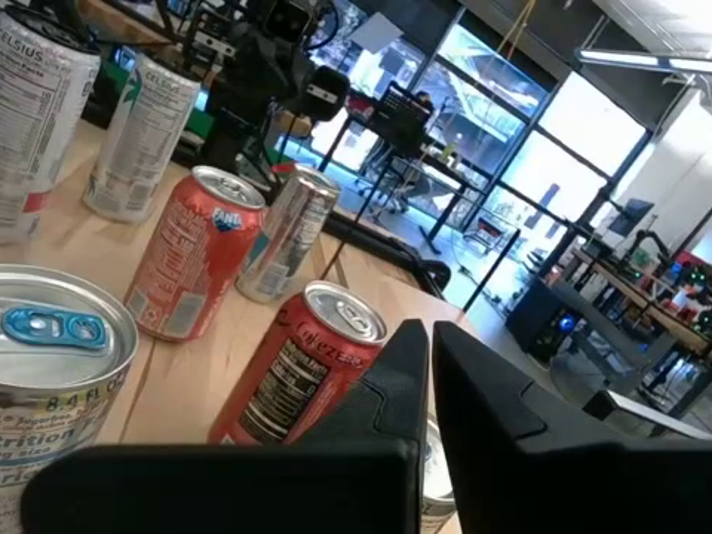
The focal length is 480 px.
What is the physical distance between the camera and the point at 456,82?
13.832ft

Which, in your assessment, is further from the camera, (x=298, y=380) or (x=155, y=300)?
(x=155, y=300)

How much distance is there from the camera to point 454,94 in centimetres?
425.3

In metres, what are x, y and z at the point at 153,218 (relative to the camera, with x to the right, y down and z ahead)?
(-0.193, -0.046, 0.479)

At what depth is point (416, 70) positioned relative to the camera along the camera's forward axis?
404.3 cm

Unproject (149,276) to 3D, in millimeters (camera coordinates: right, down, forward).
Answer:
(-145, 7, 352)

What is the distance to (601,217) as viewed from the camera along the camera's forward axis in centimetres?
439.4

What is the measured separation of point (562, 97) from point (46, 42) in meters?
4.893

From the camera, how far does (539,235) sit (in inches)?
180.05

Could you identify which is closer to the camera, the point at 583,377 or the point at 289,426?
the point at 289,426

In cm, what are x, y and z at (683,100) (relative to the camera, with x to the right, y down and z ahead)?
(311.7, -159.0, 432.0)

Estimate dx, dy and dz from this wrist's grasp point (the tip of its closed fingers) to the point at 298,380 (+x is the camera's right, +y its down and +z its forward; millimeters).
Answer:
(-49, 42, 150)

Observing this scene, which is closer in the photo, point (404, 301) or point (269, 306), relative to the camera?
point (269, 306)

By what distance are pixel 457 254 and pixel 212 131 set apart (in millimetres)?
3851

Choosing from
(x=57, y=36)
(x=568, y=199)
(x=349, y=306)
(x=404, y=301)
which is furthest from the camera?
(x=568, y=199)

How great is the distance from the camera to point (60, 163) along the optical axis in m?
0.364

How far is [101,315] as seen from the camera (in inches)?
7.59

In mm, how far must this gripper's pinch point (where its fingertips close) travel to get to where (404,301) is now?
402

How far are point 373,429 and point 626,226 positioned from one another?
15.473ft

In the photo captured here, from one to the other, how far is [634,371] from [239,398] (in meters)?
3.469

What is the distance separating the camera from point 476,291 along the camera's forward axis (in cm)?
381.4

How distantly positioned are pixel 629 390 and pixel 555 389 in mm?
584

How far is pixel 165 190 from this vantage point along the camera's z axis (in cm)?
54.8

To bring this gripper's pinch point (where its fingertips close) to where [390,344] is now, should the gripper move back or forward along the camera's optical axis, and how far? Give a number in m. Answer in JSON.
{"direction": "back", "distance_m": 0.019}

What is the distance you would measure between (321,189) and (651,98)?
16.902 ft

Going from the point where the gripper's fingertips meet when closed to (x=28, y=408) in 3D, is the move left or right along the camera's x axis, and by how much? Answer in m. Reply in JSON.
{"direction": "left", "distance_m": 0.126}

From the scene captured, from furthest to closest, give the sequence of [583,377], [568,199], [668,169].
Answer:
1. [568,199]
2. [668,169]
3. [583,377]
